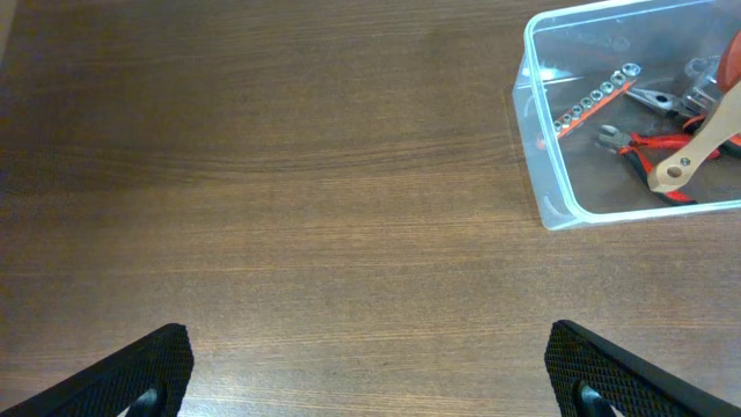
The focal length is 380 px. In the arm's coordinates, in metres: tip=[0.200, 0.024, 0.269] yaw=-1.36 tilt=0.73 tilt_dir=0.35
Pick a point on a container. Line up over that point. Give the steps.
Container: at (591, 38)
Spot straight below the gripper: (405, 321)
Gap right in the image ≈ 0.178 m
Gap up in the image ≈ 0.253 m
Image right, in the arm's axes = (cos(yaw), sin(yaw)) = (cos(-1.36), sin(-1.36)) = (0.209, -0.978)
Image up, in the arm's axes = (-sin(yaw), cos(yaw)) = (0.978, 0.209)
Move = gap right * image right + gap up * image up = 0.178 * (0.209, -0.978) + 0.253 * (0.978, 0.209) = (0.285, -0.121) m
Goal = tip + move = (0.200, 0.024) + (0.285, -0.121) = (0.485, -0.097) m
Distance to move = sqrt(0.285^2 + (-0.121)^2) = 0.310 m
Lined up before the move (within 0.02 m)? 0.310 >= 0.02, so no
